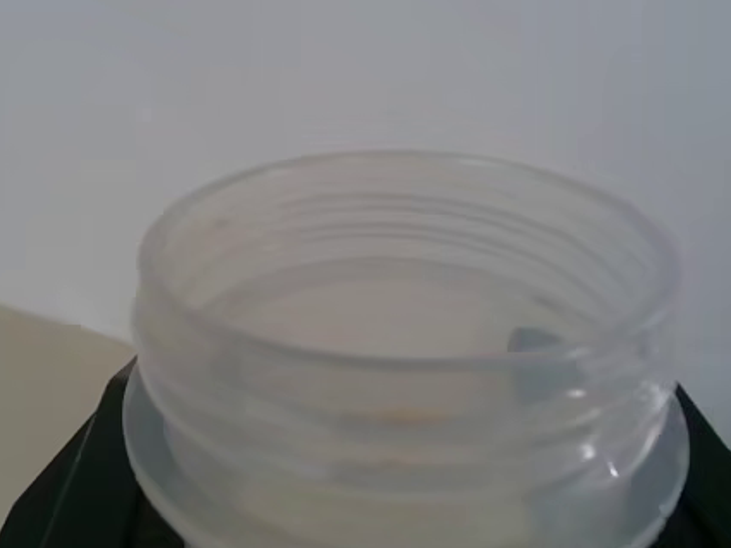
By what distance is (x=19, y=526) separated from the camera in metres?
0.060

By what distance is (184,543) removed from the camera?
65mm

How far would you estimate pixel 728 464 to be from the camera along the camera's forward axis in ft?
0.238

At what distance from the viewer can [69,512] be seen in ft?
0.195

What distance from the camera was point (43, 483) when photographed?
0.063 meters

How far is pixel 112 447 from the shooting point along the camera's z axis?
0.066 meters
